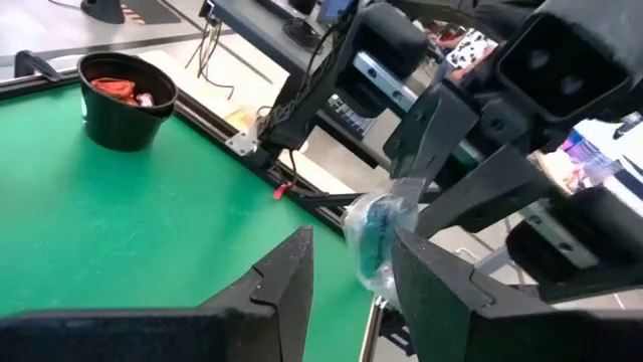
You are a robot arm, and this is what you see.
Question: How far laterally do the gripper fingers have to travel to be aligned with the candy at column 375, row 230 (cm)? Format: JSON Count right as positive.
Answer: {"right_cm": 1.0}

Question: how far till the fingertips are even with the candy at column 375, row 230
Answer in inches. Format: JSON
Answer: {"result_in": 0.9}

